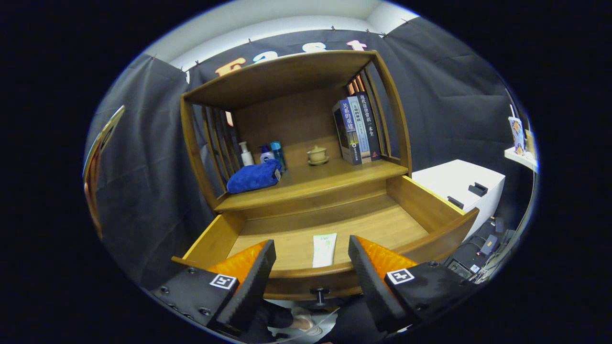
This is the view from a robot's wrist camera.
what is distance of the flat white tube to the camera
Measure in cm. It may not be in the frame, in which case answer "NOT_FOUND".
Around 33.4 centimetres.

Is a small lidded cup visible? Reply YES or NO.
YES.

